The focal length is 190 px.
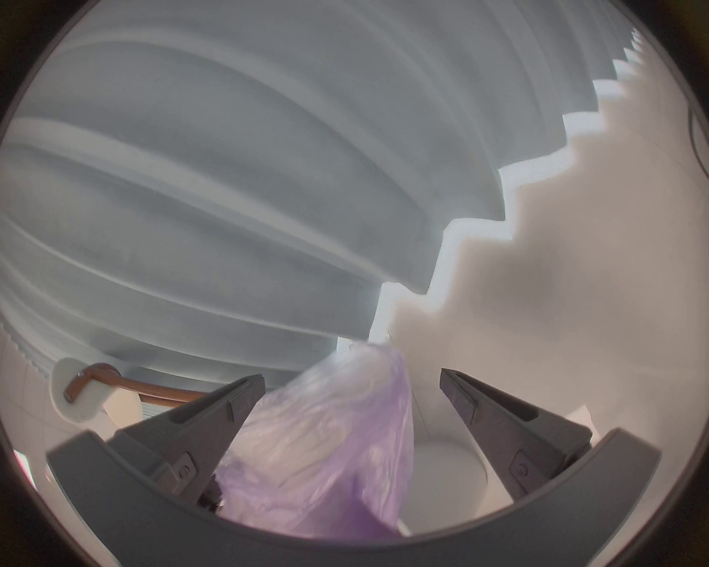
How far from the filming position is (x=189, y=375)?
429mm

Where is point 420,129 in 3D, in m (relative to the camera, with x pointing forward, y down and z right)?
(0.195, -0.195, 0.085)

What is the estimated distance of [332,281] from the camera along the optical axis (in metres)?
0.401

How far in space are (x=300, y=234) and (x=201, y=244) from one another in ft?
0.578

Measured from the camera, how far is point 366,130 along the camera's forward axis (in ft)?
0.692

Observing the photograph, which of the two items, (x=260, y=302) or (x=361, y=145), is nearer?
(x=361, y=145)

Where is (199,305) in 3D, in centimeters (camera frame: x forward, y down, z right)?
(26.5, 3.7, -25.7)

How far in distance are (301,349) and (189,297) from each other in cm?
31.7

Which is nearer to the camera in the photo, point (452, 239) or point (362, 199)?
point (362, 199)

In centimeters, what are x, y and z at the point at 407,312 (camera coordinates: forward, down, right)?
(44.8, 6.9, 12.9)

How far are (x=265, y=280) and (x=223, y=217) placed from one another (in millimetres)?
128

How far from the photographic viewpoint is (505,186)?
311mm

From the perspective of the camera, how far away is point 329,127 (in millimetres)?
207

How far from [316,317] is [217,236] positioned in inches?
9.38

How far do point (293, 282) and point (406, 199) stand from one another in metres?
0.251

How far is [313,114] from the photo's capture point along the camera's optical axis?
0.626 ft

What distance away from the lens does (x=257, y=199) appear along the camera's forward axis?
0.596 ft

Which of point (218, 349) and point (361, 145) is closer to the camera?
point (361, 145)

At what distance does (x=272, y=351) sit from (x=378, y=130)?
50.8cm

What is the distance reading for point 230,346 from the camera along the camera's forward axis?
39.3 centimetres

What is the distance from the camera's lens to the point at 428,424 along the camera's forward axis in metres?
0.317
